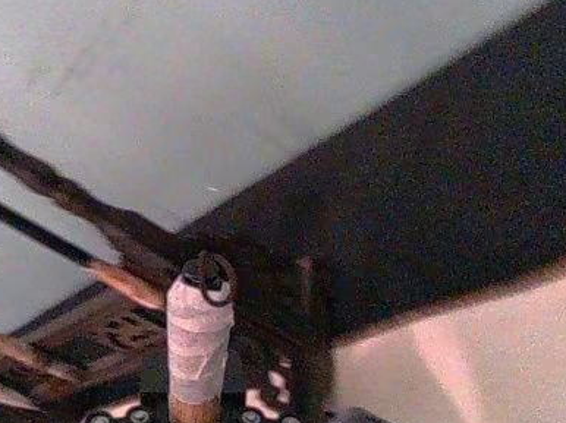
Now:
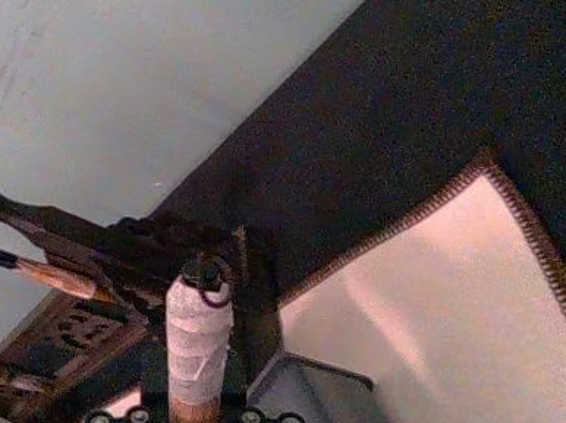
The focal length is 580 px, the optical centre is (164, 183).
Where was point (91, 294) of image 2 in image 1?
[157, 305]
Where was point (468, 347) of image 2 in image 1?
out of view
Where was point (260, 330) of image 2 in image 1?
[313, 368]
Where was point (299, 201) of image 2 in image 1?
[371, 241]
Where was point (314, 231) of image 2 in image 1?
[384, 277]
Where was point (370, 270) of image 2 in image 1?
[445, 331]
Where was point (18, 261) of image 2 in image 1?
[91, 260]
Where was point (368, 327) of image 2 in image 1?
[436, 390]
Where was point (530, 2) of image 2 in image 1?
out of view
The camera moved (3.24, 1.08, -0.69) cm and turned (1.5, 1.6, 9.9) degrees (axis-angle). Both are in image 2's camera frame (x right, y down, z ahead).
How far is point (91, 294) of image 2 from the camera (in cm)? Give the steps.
In image 1: (157, 305)
Lens distortion: small
With the camera's turn undone = (157, 305) rotated by (-1.5, -1.6, -9.9) degrees = (163, 322)
Disparity in x = 163 - 91 = 72 px
Pixels from centre = 163 - 164 = -1 px
Depth = (focal length * move right - pixels from centre * move ahead) / disparity = (580 * 3.24 - (-1) * (-0.69)) / 72 = (1879.2 - 0.69) / 72 = 1878.51 / 72 = 26.1 cm
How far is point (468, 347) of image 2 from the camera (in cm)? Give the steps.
In image 1: out of view, so can't triangulate
Estimated depth ≈ 20.4 cm
